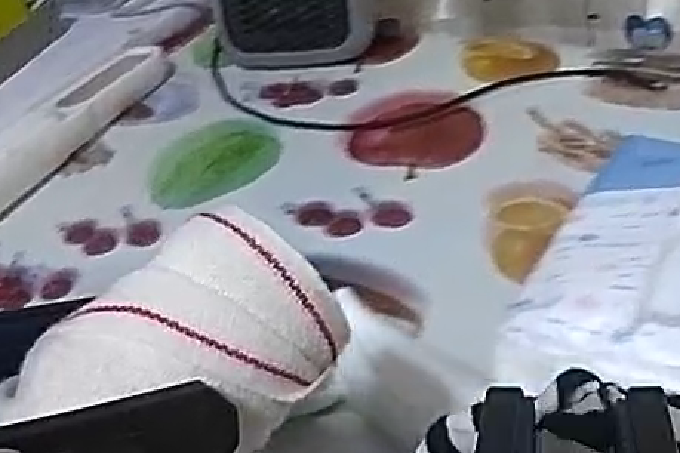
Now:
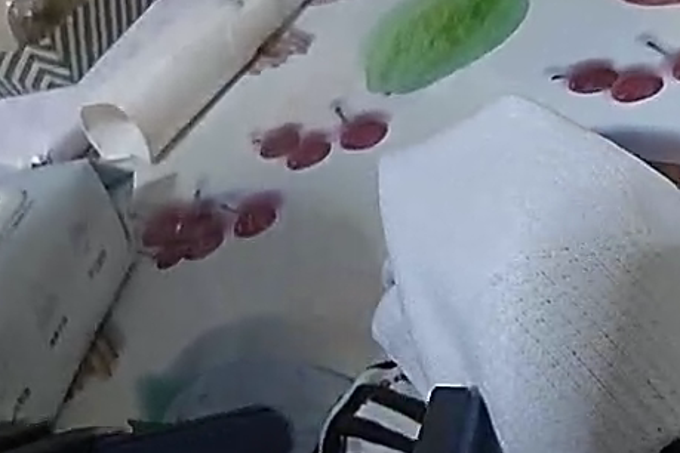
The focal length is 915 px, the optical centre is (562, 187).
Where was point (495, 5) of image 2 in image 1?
[256, 149]
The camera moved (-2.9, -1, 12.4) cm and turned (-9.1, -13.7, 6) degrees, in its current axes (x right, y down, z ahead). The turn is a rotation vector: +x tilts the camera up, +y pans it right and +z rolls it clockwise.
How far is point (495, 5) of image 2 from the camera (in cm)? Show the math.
Match in image 1: (256, 149)
Lens distortion: too large to triangulate
Depth by eye ≈ 42.9 cm
